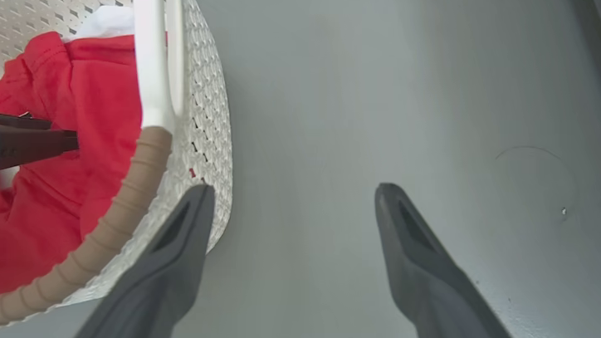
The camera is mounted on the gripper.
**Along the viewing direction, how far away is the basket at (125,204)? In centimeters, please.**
approx. 13.6 cm

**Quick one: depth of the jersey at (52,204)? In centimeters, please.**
approx. 27.6 cm

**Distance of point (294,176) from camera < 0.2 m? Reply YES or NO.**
NO

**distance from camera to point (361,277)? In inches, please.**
approx. 10.0 in

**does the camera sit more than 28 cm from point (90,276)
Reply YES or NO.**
NO

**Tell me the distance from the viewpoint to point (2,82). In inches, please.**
approx. 12.7 in

